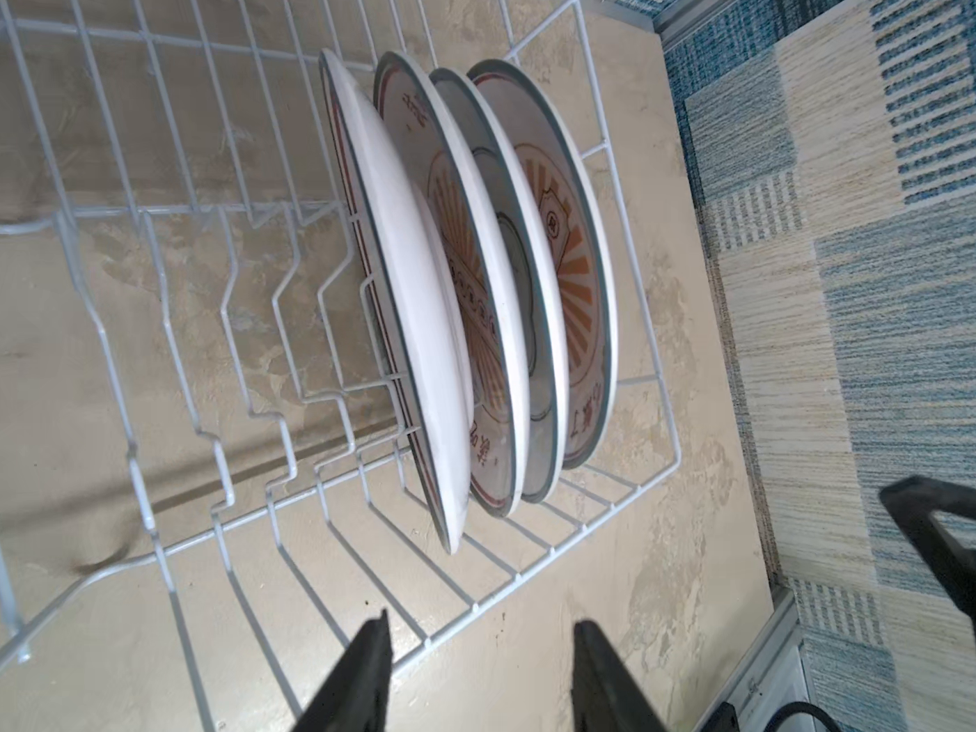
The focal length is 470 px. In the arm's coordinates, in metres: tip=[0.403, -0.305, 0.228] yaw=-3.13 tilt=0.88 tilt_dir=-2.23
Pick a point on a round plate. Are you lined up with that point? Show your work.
Round plate: pixel (532, 126)
Going straight down, the gripper lands at: (260, 540)
Gap right in the image ≈ 0.048 m
Gap up in the image ≈ 0.155 m
Image right, in the arm's axes = (cos(yaw), sin(yaw)) = (cos(-3.13), sin(-3.13)) = (-1.000, -0.012)
Image up, in the arm's axes = (-sin(yaw), cos(yaw)) = (0.012, -1.000)
Move = gap right × image right + gap up × image up = 0.048 × (-1.000, -0.012) + 0.155 × (0.012, -1.000) = (-0.046, -0.156) m
New position = tip + move = (0.403, -0.305) + (-0.046, -0.156) = (0.357, -0.461) m
Distance to move = √((-0.046)² + (-0.156)²) = 0.163 m
Lined up (within 0.02 m)? 0.163 ≥ 0.02, so no
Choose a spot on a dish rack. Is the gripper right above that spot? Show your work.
Dish rack: pixel (361, 454)
Going straight down, the gripper lands at: (260, 540)
Gap right in the image ≈ 0.055 m
Gap up in the image ≈ 0.045 m
Image right, in the arm's axes = (cos(yaw), sin(yaw)) = (cos(-3.13), sin(-3.13)) = (-1.000, -0.012)
Image up, in the arm's axes = (-sin(yaw), cos(yaw)) = (0.012, -1.000)
Move = gap right × image right + gap up × image up = 0.055 × (-1.000, -0.012) + 0.045 × (0.012, -1.000) = (-0.054, -0.046) m
New position = tip + move = (0.403, -0.305) + (-0.054, -0.046) = (0.349, -0.351) m
Distance to move = √((-0.054)² + (-0.046)²) = 0.071 m
Lined up (within 0.02 m)? 0.071 ≥ 0.02, so no
